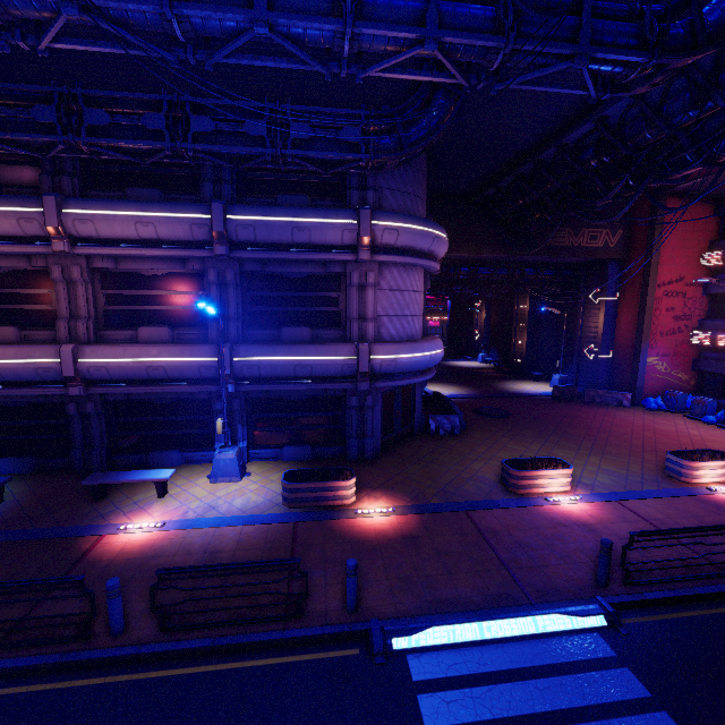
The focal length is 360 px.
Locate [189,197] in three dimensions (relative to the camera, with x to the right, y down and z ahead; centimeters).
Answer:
(-600, -573, 1259)

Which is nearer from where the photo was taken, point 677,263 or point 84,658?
point 84,658

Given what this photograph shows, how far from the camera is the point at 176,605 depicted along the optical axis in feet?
22.1

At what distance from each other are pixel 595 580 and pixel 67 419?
17.1 meters

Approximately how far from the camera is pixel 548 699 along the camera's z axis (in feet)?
19.1

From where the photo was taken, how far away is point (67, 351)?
38.6ft

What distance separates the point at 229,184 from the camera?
1238cm

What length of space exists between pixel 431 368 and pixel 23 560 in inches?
552

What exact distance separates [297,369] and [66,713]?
30.4 feet

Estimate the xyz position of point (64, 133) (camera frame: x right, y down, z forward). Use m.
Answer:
(-7.52, -5.78, 9.13)

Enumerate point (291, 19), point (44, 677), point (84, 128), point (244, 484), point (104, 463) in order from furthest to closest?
point (104, 463) > point (244, 484) > point (84, 128) > point (44, 677) > point (291, 19)

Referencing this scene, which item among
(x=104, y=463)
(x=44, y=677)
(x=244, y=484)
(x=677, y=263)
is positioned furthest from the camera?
(x=677, y=263)

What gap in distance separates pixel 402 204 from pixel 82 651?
14.9 metres

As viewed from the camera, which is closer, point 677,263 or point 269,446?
point 269,446

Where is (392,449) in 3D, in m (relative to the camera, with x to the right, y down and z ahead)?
(1.29, 3.73, 15.60)

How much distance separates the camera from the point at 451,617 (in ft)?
23.3

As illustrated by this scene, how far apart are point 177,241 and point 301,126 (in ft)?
18.9

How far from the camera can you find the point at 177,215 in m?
11.7

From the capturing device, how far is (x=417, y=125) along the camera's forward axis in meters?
10.2

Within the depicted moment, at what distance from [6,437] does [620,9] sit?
67.7 feet

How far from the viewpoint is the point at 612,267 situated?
23.6 m

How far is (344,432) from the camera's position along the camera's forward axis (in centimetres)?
1469
